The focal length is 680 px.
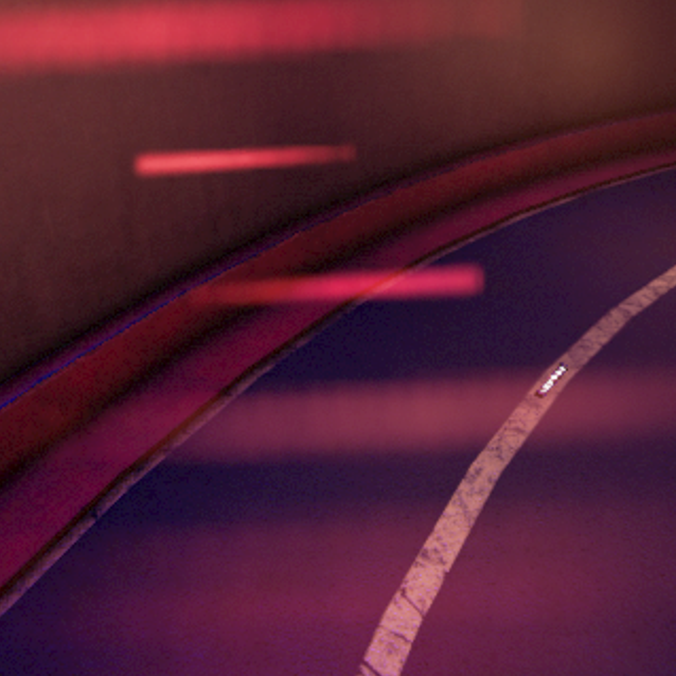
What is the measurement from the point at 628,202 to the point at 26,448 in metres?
18.4

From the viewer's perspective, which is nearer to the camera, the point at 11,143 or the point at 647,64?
the point at 11,143

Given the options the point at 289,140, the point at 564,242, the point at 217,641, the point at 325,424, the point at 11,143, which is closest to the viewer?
the point at 217,641

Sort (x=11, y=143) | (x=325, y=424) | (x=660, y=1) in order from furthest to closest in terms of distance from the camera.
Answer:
(x=660, y=1) > (x=325, y=424) > (x=11, y=143)

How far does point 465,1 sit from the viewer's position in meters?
19.0

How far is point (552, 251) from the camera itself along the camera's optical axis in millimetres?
18669

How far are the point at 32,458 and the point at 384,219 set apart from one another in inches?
445

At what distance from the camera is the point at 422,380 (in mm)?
13855

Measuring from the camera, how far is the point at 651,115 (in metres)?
25.1

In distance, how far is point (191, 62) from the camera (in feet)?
42.7

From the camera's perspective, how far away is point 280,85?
15317mm

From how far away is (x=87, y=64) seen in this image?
11.0 meters

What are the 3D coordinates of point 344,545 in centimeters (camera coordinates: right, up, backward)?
(4, -287, -1053)

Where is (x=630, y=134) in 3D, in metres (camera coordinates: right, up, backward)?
(10.77, 7.66, -25.02)

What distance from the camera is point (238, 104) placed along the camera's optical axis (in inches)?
569

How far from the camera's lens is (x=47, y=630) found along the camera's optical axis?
941 centimetres

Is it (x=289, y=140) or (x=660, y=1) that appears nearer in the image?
(x=289, y=140)

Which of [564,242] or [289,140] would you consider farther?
[564,242]

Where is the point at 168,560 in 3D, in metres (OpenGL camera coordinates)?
(-2.47, -3.08, -10.32)

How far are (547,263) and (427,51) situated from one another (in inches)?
271

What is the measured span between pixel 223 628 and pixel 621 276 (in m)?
12.7

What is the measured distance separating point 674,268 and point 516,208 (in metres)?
4.96

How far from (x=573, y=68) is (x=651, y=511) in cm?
1714
